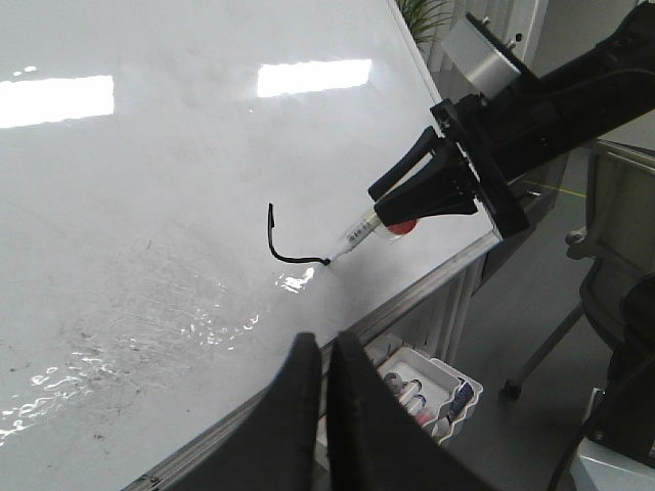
Does the spot at (26, 186) fall at a range of less than 20 centimetres from the camera?
Answer:
no
Does the spot at (90, 146) fall at a range of less than 10 centimetres from the camera?
Answer:
no
Does the spot at (279, 323) fall at a range of less than 18 centimetres from the camera?
Answer:
no
Does the spot at (247, 219) fall at a range of less than 90 centimetres from the camera?
Answer:
yes
Does the spot at (356, 75) fall at a range of less than 25 centimetres from the camera?
Answer:
no
Does the spot at (115, 340) fall at a range of less than 54 centimetres from the camera?
Answer:
yes
what depth is the spot at (509, 330) at
Roughly is fine.
Answer:
approx. 200 centimetres
